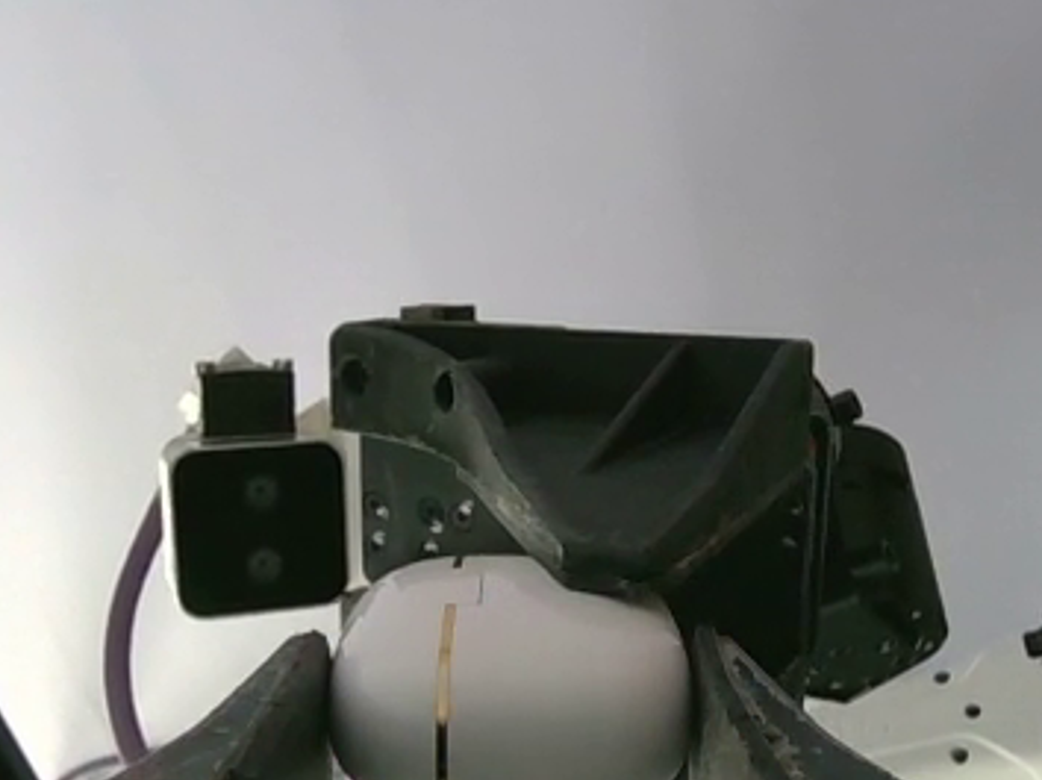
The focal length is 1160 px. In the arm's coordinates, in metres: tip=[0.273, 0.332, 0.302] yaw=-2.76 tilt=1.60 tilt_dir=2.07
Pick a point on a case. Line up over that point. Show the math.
Case: at (510, 696)
Going straight down, the gripper lands at: (633, 639)
Error right in the picture ≈ -0.010 m
Error up in the picture ≈ 0.010 m (measured in the arm's xy plane; from this camera angle, the point appears below the landing spot)
Picture right, in the arm's axes = (cos(yaw), sin(yaw)) = (cos(-2.76), sin(-2.76)) = (-0.928, -0.372)
Picture up, in the arm's axes = (-sin(yaw), cos(yaw)) = (0.372, -0.928)
Move = error right × picture right + error up × picture up = -0.010 × (-0.928, -0.372) + 0.010 × (0.372, -0.928) = (0.013, -0.006) m
New position = tip + move = (0.273, 0.332) + (0.013, -0.006) = (0.286, 0.326) m
Distance to move = √(0.013² + (-0.006)²) = 0.014 m
Already lined up (within 0.02 m)? 0.014 < 0.02, so yes
